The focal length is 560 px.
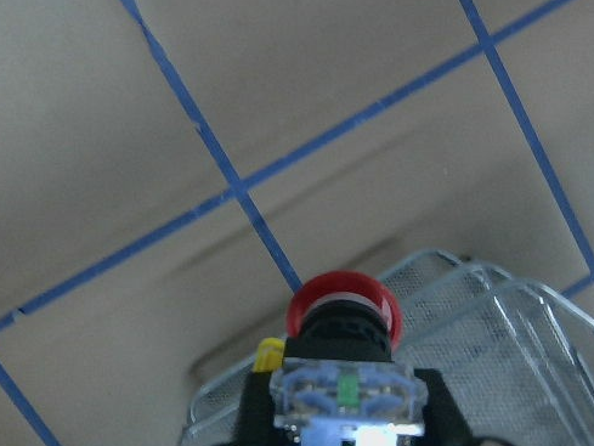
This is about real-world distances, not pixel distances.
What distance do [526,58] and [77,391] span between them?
465 mm

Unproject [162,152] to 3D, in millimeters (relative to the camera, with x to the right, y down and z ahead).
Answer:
(-107, -56, 444)

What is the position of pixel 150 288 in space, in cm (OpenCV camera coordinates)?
(-11.9, 5.3, 46.1)

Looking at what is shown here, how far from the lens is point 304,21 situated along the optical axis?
0.440m

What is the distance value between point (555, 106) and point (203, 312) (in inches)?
13.64

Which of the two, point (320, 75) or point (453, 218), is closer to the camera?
point (320, 75)

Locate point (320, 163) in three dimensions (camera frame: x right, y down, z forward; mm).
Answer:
(19, -49, 460)

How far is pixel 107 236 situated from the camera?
451mm

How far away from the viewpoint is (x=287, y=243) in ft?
1.535

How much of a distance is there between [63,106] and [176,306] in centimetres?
18.1

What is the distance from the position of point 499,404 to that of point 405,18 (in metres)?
0.342

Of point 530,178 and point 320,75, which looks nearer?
point 320,75

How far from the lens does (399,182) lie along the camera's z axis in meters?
0.470

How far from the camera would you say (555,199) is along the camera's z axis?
48.9 centimetres

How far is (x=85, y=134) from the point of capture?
1.429 feet

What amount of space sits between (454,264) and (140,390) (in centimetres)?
28.5

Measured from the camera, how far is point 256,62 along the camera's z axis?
1.447 feet

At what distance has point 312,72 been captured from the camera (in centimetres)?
44.7

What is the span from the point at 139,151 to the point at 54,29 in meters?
0.110

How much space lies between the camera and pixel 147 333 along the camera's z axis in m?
0.467
